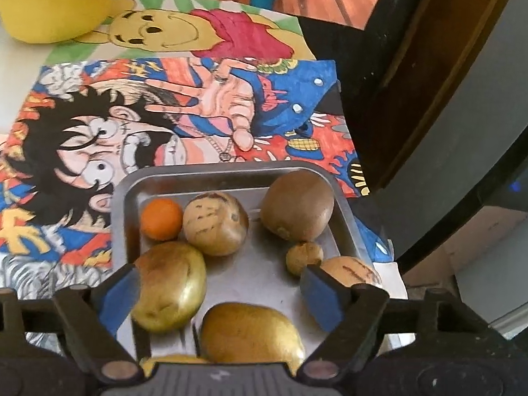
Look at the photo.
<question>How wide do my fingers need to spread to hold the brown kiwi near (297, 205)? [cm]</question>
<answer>5 centimeters</answer>
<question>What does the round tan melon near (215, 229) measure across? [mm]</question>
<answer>48 millimeters</answer>
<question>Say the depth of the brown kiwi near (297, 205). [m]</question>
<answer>0.25 meters</answer>
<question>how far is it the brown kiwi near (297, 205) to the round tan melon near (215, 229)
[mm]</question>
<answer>65 millimeters</answer>
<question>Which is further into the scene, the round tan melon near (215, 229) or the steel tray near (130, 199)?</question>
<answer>the steel tray</answer>
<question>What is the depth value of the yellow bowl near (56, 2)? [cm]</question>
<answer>32 centimeters</answer>
